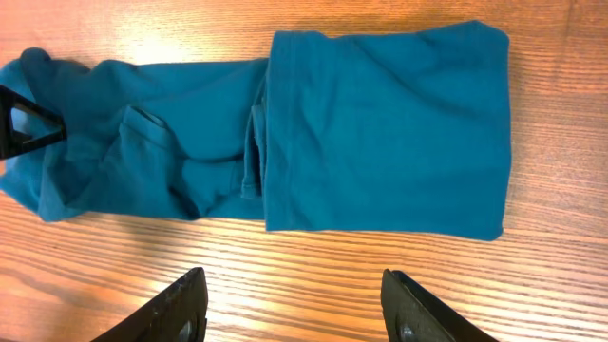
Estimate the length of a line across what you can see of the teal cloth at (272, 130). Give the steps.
True span ≈ 41.3 cm
Edge pixels: (67, 130), (509, 130)
Apparent span = 509 - 67 = 442 px
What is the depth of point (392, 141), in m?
0.245
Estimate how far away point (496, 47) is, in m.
0.226
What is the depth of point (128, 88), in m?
0.312
